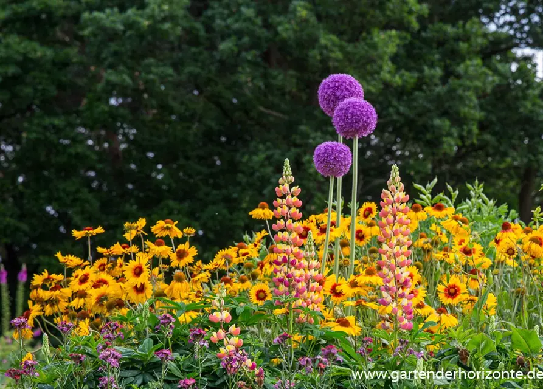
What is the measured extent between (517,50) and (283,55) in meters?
4.79

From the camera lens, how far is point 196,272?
10.8 ft

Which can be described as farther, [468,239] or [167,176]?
[167,176]

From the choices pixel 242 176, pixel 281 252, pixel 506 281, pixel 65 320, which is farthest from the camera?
pixel 242 176

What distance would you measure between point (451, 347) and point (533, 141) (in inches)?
413

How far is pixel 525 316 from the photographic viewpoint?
2.94m

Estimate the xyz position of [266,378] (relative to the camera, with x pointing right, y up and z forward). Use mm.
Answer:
(-19, -635, 2291)

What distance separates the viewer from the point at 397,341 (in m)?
2.50

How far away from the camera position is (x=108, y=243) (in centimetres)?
1125

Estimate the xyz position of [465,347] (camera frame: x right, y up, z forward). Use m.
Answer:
(0.67, -0.53, 2.32)

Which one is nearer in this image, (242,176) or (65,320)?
(65,320)

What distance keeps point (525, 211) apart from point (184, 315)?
11.7 meters

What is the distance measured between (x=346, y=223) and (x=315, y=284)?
3.84ft

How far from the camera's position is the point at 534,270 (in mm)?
3406

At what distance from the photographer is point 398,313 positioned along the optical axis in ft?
8.17

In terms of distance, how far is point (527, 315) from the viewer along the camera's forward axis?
10.3 ft

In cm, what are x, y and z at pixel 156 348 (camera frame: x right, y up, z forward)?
(-41, -54, 235)

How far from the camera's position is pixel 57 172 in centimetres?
1191

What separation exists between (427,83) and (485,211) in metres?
7.43

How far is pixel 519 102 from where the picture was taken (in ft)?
38.0

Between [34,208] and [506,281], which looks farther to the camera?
[34,208]

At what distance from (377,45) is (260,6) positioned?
7.57 ft

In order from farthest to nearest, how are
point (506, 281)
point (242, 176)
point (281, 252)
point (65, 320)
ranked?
point (242, 176) → point (506, 281) → point (65, 320) → point (281, 252)
